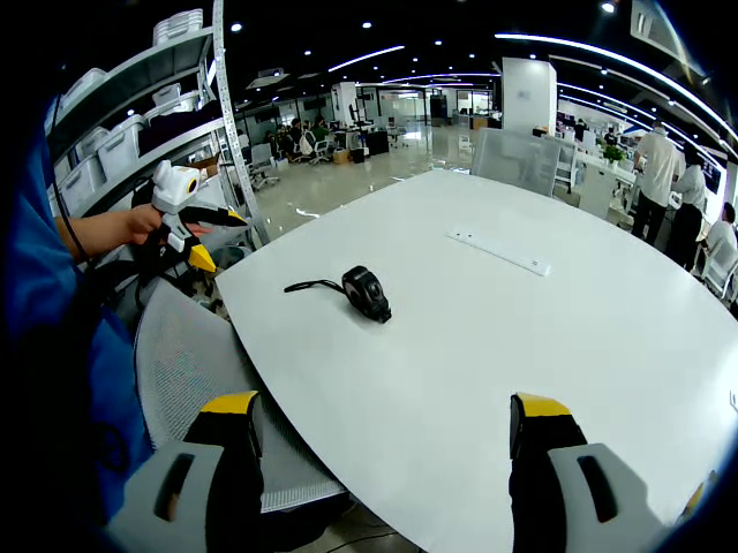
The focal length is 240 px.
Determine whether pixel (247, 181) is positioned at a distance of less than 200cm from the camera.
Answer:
yes
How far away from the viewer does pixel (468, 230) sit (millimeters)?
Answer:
658mm
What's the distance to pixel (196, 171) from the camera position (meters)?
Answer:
0.281m
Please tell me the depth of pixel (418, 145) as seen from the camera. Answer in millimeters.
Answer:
4759mm
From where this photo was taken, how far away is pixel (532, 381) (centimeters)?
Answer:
31.0cm
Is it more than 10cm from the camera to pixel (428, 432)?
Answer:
yes
